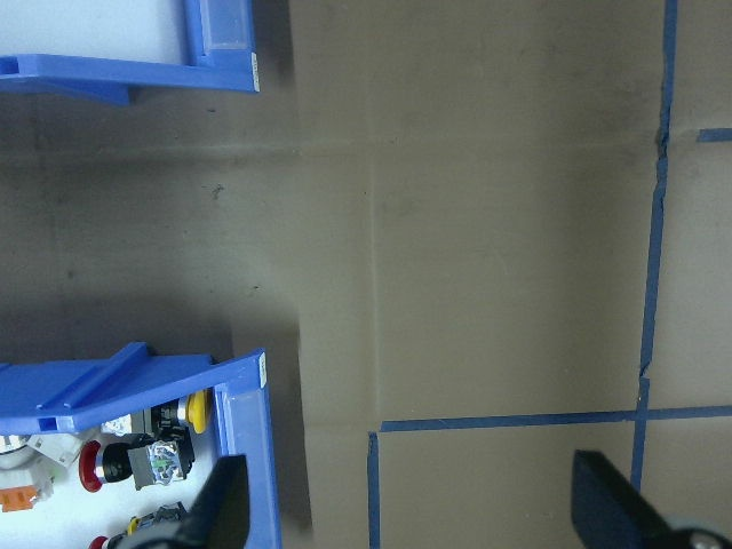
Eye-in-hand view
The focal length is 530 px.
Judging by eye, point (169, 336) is 44.3cm from the camera.
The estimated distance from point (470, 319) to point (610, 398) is 14.7cm.
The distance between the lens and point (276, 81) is 40.6cm.
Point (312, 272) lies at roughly 43.7cm from the camera.
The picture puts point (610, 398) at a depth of 46.7cm.
